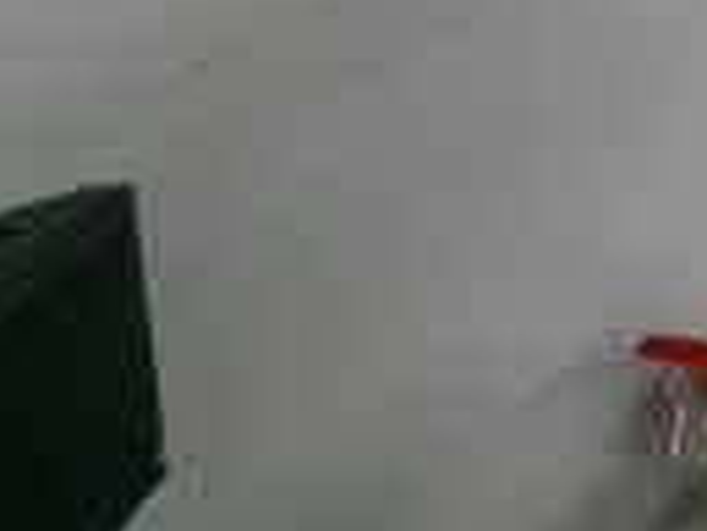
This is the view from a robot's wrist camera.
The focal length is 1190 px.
Please compute the straight-line distance between the spot at column 221, row 79 and the spot at column 227, row 468.
A: 8.4 centimeters
B: 4.8 centimeters
C: 1.6 centimeters
D: 2.8 centimeters
B: 4.8 centimeters
Which is nearest the camera out of the spot at column 73, row 380 and the spot at column 380, row 303?
A: the spot at column 73, row 380
B: the spot at column 380, row 303
A: the spot at column 73, row 380
Which one's further back, the spot at column 221, row 79 or the spot at column 30, row 331?
A: the spot at column 221, row 79
B: the spot at column 30, row 331
A: the spot at column 221, row 79
